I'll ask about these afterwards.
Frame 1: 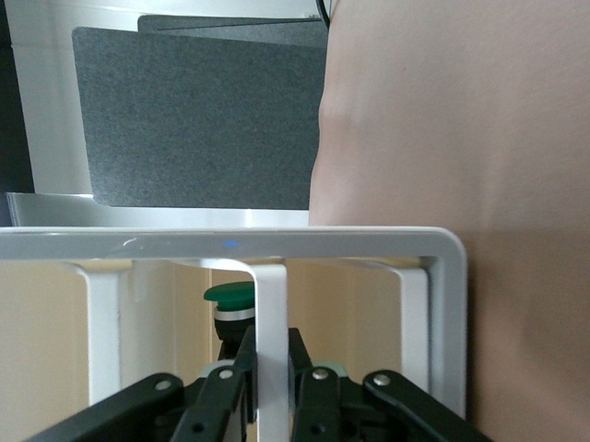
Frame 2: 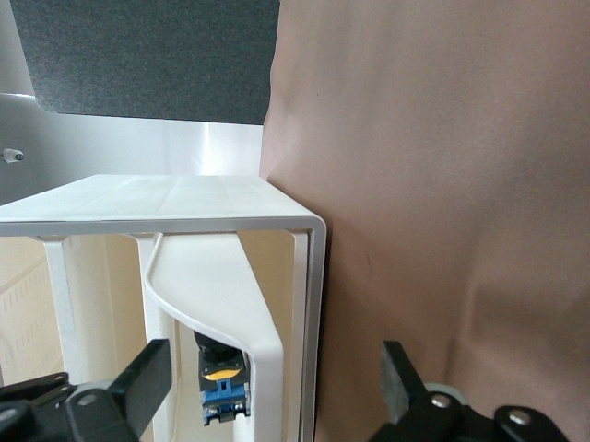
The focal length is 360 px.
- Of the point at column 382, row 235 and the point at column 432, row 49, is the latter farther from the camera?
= no
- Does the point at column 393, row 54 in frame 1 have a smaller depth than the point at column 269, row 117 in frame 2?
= yes
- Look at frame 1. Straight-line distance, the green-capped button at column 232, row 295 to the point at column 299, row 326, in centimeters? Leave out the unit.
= 5.9
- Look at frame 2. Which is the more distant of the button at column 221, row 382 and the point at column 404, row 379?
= button at column 221, row 382
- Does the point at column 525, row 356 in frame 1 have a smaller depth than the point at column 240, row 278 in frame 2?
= yes
